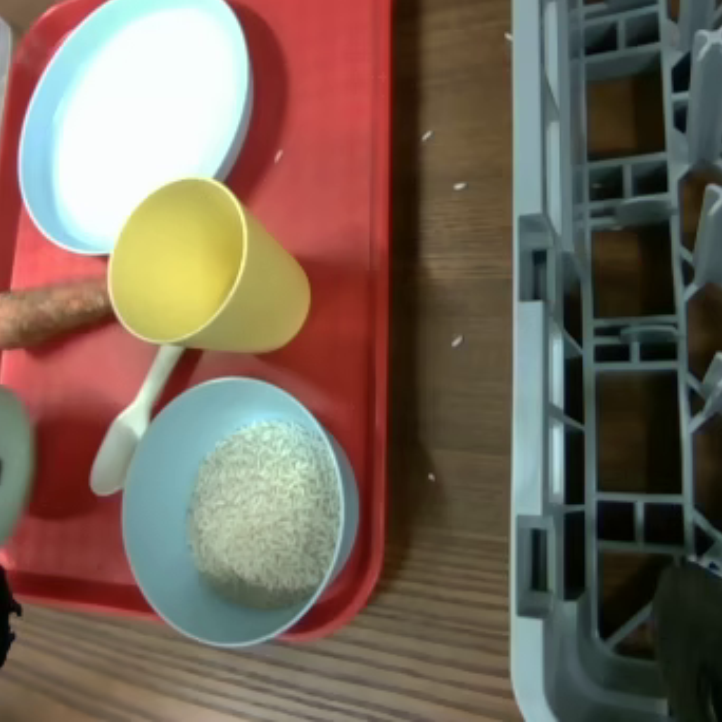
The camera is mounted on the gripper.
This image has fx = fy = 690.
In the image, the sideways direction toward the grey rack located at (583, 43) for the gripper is right.
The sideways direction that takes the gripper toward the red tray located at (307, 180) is left.
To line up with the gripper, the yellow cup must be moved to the right in this image.
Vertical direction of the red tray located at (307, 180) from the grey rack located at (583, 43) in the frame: down
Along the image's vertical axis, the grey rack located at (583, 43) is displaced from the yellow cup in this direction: up.
